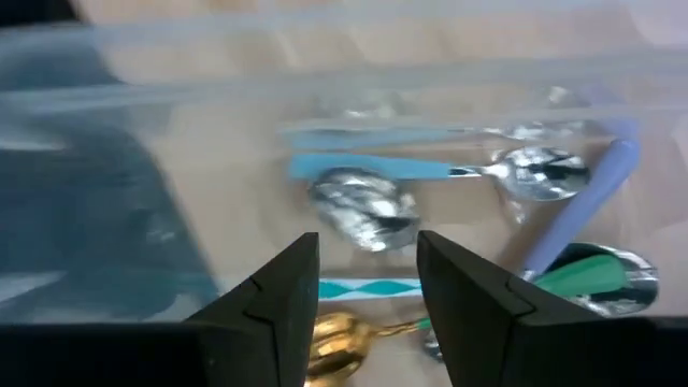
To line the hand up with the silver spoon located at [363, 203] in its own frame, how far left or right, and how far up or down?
right 0.2 cm, down 2.6 cm

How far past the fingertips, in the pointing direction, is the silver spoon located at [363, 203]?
around 10.2 cm

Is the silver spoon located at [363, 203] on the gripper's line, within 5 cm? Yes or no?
yes

